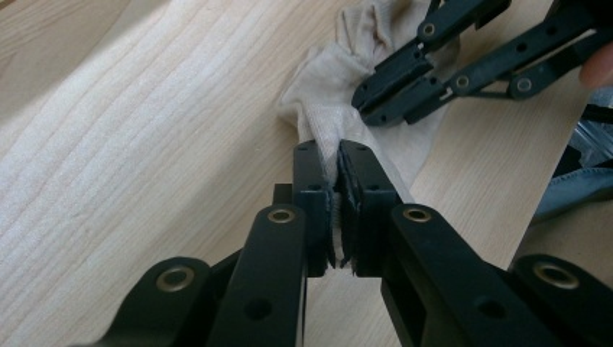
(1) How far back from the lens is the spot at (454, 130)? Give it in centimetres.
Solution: Close to 19.0 cm.
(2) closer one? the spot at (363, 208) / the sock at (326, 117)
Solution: Closer: the spot at (363, 208)
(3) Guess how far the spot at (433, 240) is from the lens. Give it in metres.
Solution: The camera is 0.065 m from the spot at (433, 240).
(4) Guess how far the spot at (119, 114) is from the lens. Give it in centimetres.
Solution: 14.4 cm or so.
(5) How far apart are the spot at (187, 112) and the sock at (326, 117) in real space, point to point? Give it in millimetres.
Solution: The distance is about 68 mm.
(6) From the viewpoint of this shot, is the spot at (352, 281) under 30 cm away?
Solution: Yes.
